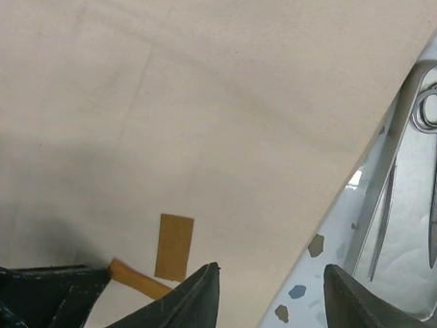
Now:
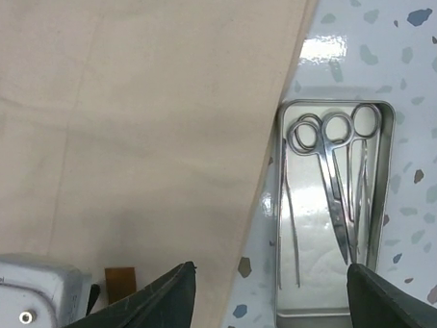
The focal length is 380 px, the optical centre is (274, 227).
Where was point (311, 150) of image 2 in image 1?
[434, 128]
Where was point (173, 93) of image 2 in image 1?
[291, 22]
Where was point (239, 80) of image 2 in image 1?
[375, 21]
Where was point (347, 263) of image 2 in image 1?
[431, 266]
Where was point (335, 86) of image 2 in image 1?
out of view
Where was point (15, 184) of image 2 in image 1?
[81, 95]
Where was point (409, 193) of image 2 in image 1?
out of view
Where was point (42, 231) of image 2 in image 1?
[101, 157]
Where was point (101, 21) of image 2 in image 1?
out of view
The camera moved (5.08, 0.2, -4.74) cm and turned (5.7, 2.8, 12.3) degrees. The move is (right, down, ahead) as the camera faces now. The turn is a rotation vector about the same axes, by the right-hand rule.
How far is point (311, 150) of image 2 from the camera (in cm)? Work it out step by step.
Same point in image 1: (434, 128)
Lens distortion: small
Without the rotation = (434, 128) rotated by (-5.7, -2.8, -12.3) degrees = (390, 140)
Parallax in x = 390 - 311 = 79 px
Pixels from centre = 390 - 274 = 116 px
Depth = (focal length * move right - pixels from centre * move ahead) / parallax = (380 * 5.08 - 116 * (-4.74)) / 79 = (1930.4 - (-549.84)) / 79 = 2480.24 / 79 = 31.4 cm
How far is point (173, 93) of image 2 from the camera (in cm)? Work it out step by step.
Same point in image 1: (291, 22)
Lens distortion: small
Without the rotation = (291, 22) rotated by (-5.7, -2.8, -12.3) degrees = (234, 71)
Parallax in x = 234 - 173 = 61 px
Pixels from centre = 234 - 274 = -40 px
Depth = (focal length * move right - pixels from centre * move ahead) / parallax = (380 * 5.08 - (-40) * (-4.74)) / 61 = (1930.4 - 189.6) / 61 = 1740.8 / 61 = 28.5 cm
